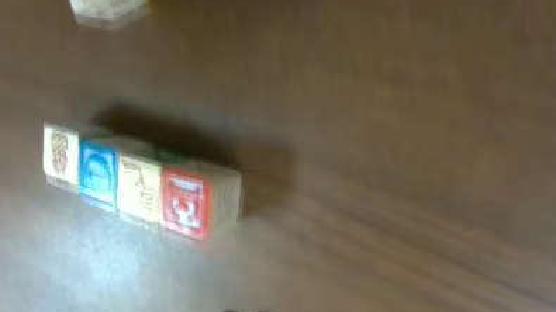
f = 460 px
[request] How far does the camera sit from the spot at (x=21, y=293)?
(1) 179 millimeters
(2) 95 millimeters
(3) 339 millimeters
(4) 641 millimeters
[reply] 3
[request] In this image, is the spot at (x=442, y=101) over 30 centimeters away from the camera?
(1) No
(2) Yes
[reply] 1
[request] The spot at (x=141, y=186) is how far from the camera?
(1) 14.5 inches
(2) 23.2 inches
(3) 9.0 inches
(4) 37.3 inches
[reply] 3
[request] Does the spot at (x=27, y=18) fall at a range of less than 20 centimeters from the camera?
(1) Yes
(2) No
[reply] 2
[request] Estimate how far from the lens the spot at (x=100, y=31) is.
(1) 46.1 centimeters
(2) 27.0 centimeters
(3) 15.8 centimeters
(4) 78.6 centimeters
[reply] 2
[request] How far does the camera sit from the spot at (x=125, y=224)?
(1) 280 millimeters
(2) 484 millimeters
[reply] 1
